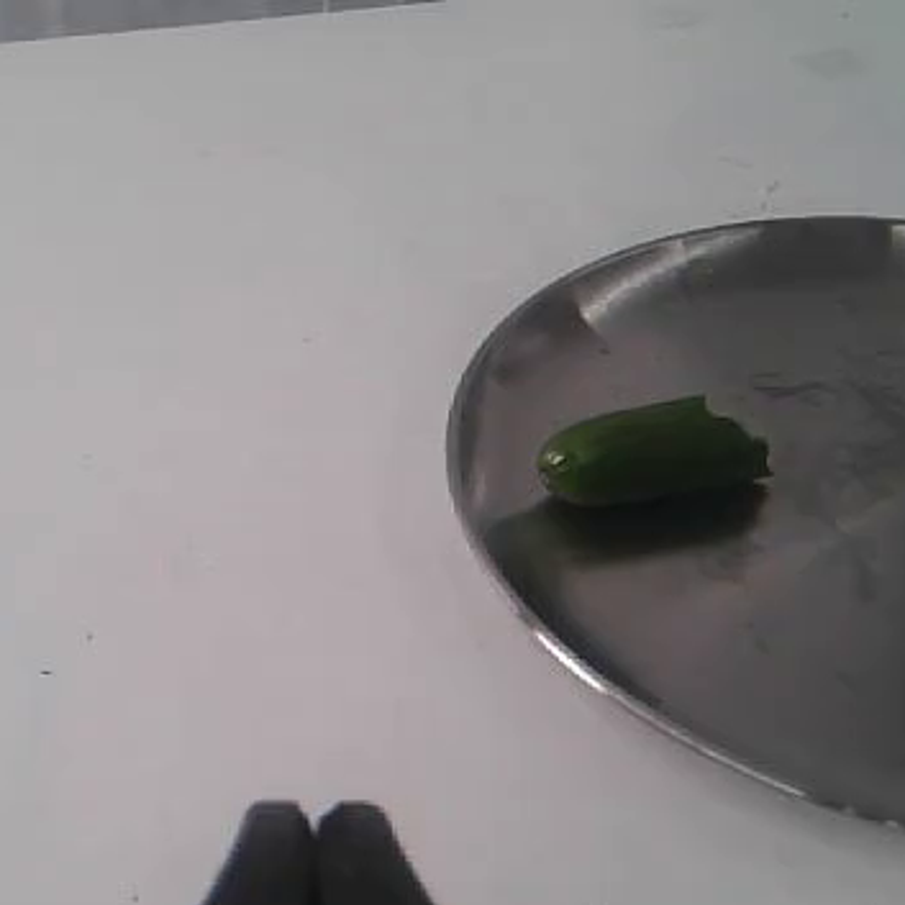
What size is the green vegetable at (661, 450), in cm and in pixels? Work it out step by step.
Physical size ≈ 5.9 cm
Edge pixels: (542, 472), (751, 434)
Size in pixels = √((751 − 542)² + (472 − 434)²) = 212 px
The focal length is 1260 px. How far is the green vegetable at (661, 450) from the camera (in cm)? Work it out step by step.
Distance = focal length × physical size / size in pixels = 1260 × 5.9 / 212 = 35.1 cm
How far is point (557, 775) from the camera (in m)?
0.282
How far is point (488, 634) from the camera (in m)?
0.317
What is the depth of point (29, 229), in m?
0.511
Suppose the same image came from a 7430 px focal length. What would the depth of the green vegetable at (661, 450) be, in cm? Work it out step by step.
Distance = focal length × physical size / size in pixels = 7430 × 5.9 / 212 = 206.8 cm
